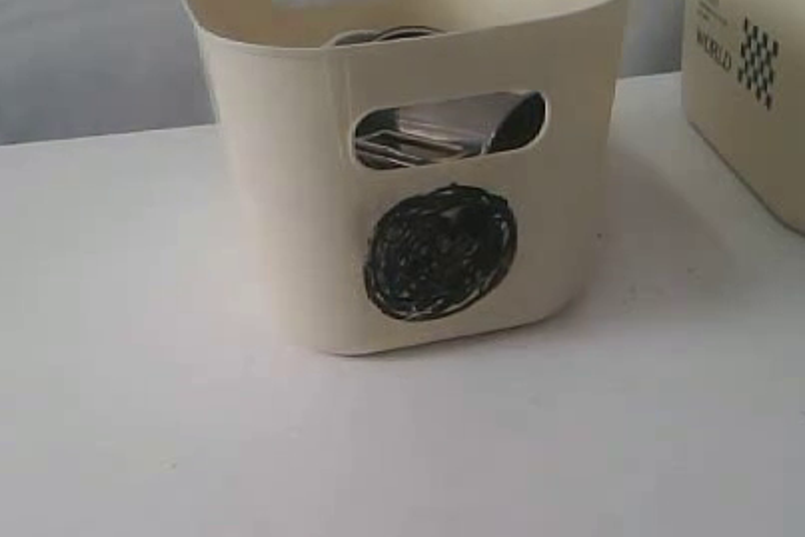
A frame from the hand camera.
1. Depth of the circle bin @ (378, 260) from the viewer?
The z-distance from the camera to the circle bin @ (378, 260) is 403mm.
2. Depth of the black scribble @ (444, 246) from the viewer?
The z-distance from the camera to the black scribble @ (444, 246) is 405mm.
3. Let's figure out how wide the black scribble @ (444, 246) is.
The breadth of the black scribble @ (444, 246) is about 66mm.
